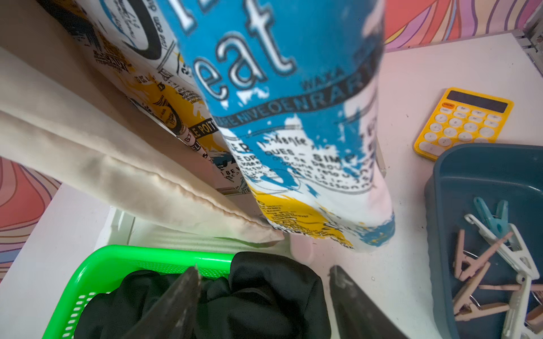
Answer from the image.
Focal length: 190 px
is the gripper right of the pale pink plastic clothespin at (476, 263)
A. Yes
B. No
B.

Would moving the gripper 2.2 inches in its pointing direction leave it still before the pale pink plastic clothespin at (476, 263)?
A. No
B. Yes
B.

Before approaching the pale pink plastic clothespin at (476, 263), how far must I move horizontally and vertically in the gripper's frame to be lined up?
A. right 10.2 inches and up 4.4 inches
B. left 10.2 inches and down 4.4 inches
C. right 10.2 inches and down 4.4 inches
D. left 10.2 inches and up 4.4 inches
C.

